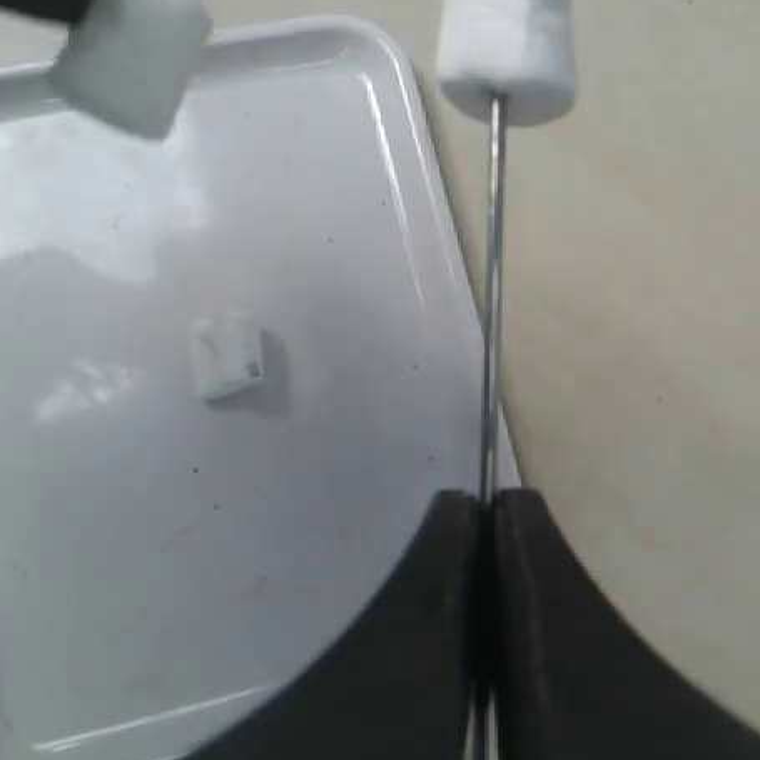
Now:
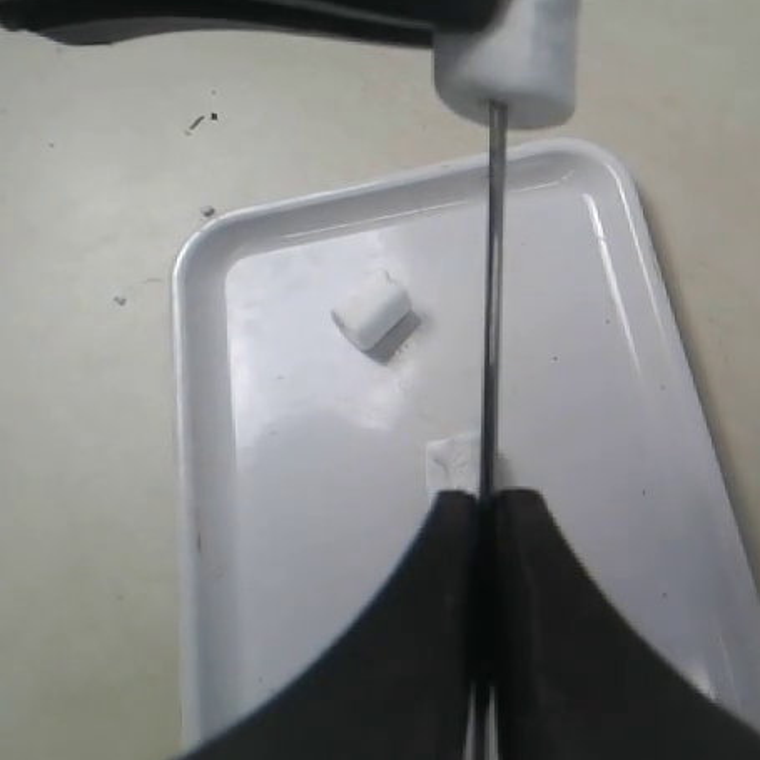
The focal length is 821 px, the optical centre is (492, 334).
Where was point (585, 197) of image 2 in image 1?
[362, 78]
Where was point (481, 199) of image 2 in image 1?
[256, 75]
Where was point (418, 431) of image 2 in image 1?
[184, 312]
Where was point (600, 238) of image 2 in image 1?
[377, 120]
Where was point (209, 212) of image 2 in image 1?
out of view
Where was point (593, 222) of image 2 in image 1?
[370, 105]
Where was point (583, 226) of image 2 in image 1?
[360, 108]
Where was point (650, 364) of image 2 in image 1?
[423, 247]
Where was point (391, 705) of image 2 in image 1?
on the gripper
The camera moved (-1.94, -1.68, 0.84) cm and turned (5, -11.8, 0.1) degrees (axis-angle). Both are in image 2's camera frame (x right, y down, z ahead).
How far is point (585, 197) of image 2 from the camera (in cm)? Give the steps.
Same point in image 1: (362, 78)
Lens distortion: small
With the camera's turn undone = (362, 78) rotated by (-5, 11.8, -0.1) degrees = (533, 157)
Parallax in x = 533 - 585 = -52 px
Pixels from centre = 533 - 492 = 41 px
Depth = (focal length * move right - pixels from centre * move ahead) / parallax = (821 * (-1.94) - 41 * 0.84) / (-52) = (-1592.74 - 34.44) / (-52) = -1627.18 / (-52) = 31.3 cm
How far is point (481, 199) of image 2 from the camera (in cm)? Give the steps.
Same point in image 1: (256, 75)
Lens distortion: small
With the camera's turn undone = (256, 75) rotated by (-5, 11.8, -0.1) degrees = (434, 160)
Parallax in x = 434 - 481 = -47 px
Pixels from centre = 434 - 492 = -58 px
Depth = (focal length * move right - pixels from centre * move ahead) / parallax = (821 * (-1.94) - (-58) * 0.84) / (-47) = (-1592.74 - (-48.72)) / (-47) = -1544.02 / (-47) = 32.9 cm
